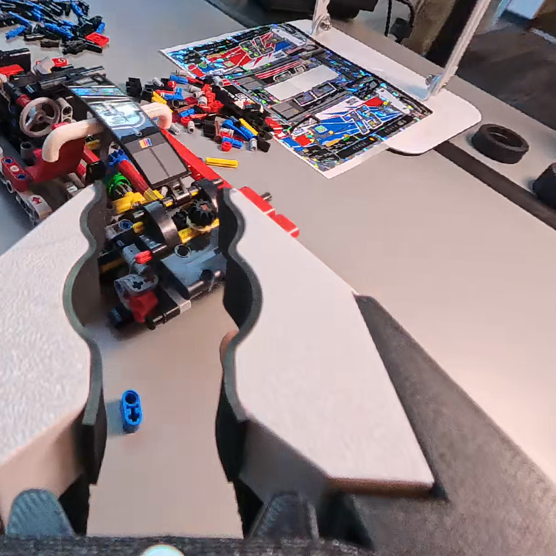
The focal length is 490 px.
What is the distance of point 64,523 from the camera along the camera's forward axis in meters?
0.056

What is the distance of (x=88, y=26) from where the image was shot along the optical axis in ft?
1.305

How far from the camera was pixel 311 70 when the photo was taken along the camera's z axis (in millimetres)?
466

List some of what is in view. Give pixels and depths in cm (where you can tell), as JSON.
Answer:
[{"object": "small blue connector", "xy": [131, 410], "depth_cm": 19.9}, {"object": "half-built car", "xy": [88, 152]}]

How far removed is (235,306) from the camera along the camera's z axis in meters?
0.110

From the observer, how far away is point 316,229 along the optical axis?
32.8cm
